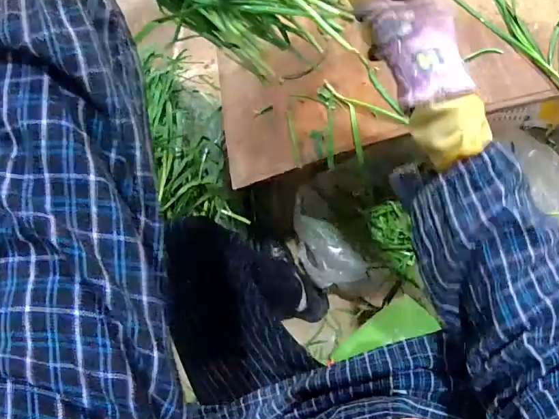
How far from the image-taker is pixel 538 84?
0.474m

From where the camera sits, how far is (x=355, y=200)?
841mm

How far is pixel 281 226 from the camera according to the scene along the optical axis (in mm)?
975

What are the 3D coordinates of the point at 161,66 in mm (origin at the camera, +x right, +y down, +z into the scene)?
(-239, -287, 779)

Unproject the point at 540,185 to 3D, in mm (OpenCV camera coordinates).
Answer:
(479, -58, 670)

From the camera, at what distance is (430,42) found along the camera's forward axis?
0.274 m

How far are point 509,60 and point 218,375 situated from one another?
1.884 feet

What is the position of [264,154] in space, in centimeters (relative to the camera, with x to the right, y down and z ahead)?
(-2.3, -8.2, 61.9)

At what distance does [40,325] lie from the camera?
140 millimetres

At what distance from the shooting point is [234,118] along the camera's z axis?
65.5 centimetres

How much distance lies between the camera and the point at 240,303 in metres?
0.508

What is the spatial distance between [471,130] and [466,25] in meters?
0.367

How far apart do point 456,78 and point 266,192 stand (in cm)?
76.6

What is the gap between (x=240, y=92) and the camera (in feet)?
2.165

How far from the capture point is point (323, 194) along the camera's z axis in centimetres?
87.4
